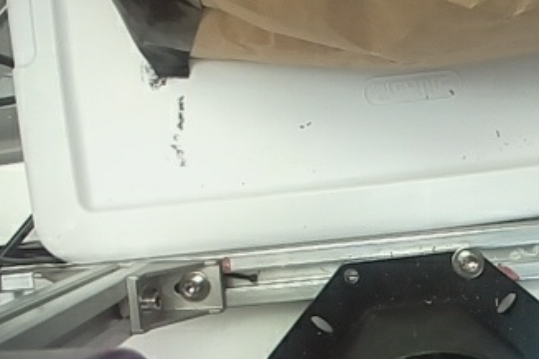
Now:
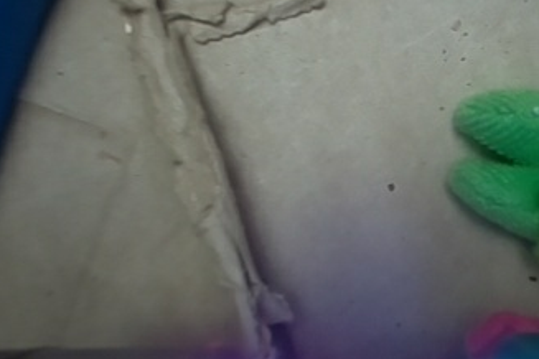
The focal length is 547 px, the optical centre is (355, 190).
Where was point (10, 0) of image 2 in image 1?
out of view
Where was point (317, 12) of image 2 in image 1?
out of view
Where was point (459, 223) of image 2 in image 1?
out of view
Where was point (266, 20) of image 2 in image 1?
out of view
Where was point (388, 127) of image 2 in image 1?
out of view
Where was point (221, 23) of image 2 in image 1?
out of view
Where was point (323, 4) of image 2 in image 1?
out of view
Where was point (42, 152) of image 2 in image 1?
out of view
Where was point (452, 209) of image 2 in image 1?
out of view
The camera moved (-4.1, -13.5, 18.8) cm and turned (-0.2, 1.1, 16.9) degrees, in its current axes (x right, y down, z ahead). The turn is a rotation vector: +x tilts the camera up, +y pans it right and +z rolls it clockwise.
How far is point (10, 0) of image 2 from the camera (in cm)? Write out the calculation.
In image 1: out of view, so can't triangulate
Depth by eye ≈ 8.3 cm
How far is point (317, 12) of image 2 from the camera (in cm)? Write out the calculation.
In image 1: out of view, so can't triangulate
Depth by eye ≈ 9.9 cm
